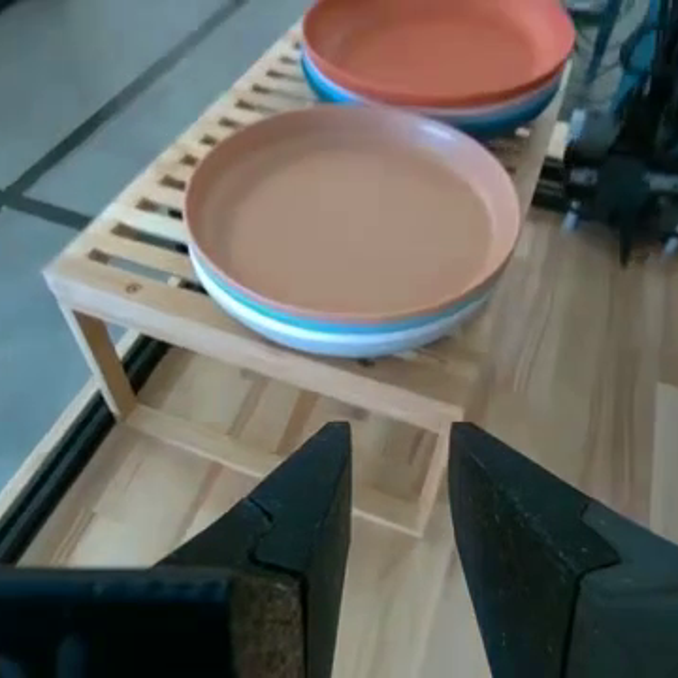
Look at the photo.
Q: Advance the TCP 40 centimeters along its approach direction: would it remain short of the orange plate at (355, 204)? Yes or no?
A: no
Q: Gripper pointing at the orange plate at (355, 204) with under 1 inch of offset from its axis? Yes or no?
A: yes
